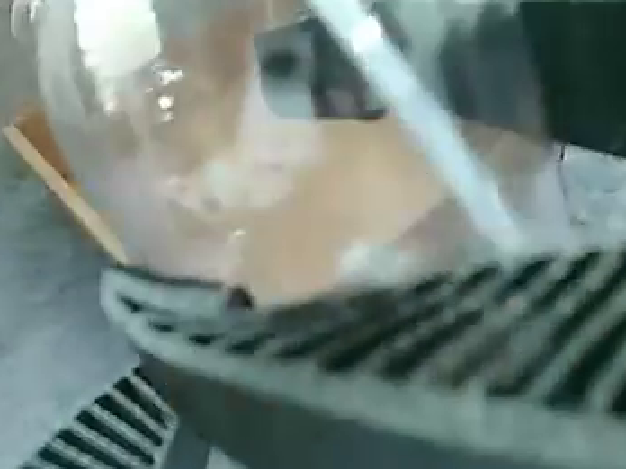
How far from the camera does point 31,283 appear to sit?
12.50 inches

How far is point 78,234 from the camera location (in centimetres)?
33.0

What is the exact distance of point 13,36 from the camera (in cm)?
42.1

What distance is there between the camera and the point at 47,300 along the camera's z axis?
31.1 cm

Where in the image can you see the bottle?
(254, 51)

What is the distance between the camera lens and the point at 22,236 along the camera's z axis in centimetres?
33.3

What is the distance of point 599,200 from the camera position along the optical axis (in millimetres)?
302

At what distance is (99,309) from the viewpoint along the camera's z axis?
30.4 cm

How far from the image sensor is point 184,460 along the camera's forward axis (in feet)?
0.36
